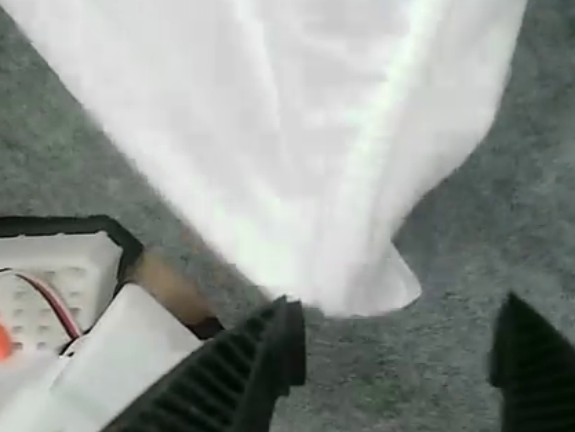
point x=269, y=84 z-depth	17.0 cm.
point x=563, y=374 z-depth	9.8 cm.
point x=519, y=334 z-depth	10.9 cm.
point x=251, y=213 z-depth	18.3 cm.
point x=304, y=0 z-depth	15.4 cm.
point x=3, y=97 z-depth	19.4 cm.
